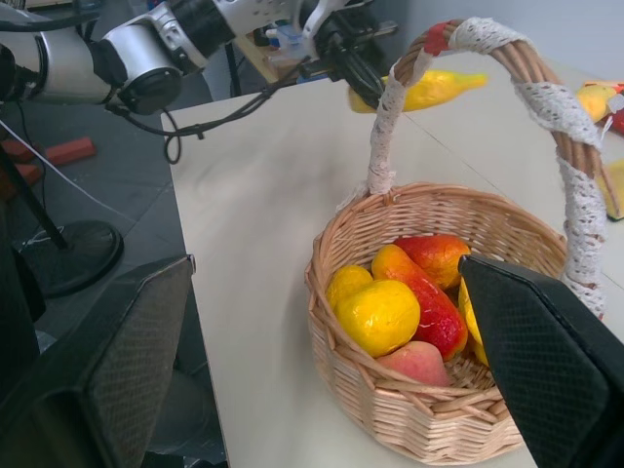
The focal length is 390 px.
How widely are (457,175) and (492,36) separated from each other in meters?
0.355

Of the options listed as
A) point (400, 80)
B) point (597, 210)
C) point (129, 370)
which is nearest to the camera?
point (129, 370)

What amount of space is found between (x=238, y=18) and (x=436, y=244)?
0.269 m

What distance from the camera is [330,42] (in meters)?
0.318

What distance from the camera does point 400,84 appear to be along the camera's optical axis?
24.1 centimetres

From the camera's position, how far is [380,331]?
0.247 m

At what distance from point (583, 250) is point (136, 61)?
1.213 feet

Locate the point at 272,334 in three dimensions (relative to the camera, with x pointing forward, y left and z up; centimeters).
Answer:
(34.3, 3.0, -9.0)

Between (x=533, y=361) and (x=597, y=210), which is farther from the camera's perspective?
(x=597, y=210)

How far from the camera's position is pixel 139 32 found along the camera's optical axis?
348 millimetres

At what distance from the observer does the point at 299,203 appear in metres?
0.484

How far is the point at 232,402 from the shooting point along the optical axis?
29.8 centimetres

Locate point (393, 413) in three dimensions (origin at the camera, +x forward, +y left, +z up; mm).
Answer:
(218, -50, -103)

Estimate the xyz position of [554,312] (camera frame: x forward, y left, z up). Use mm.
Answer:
(67, -43, -14)

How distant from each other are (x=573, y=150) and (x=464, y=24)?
0.079 meters

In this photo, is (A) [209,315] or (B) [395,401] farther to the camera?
(A) [209,315]

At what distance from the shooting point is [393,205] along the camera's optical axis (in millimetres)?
323

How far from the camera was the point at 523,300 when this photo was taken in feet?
0.244

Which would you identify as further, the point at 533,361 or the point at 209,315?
the point at 209,315

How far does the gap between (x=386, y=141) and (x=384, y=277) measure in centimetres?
10.6

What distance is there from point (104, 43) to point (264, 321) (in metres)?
0.290

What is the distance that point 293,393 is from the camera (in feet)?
0.991

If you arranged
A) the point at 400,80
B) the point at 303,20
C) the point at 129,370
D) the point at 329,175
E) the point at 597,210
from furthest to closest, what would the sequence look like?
the point at 329,175, the point at 303,20, the point at 400,80, the point at 597,210, the point at 129,370
